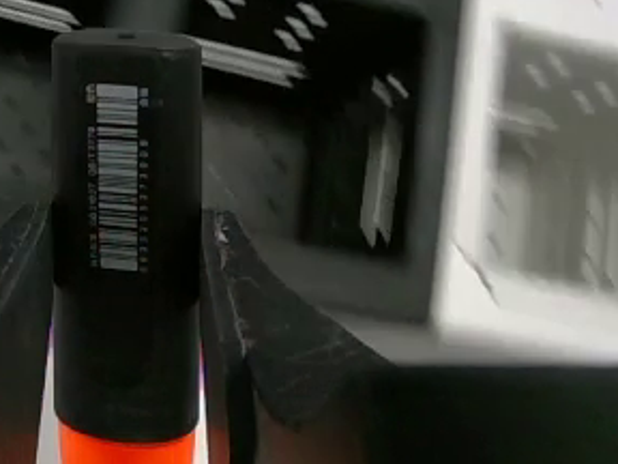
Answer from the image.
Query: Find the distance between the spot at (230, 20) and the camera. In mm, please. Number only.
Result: 269
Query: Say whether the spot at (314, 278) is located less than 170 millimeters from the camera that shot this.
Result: nope
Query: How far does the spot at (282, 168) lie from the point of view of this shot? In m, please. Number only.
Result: 0.354
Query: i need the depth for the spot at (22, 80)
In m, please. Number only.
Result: 0.325
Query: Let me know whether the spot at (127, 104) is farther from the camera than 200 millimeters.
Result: nope
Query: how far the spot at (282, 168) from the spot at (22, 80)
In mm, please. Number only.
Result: 113
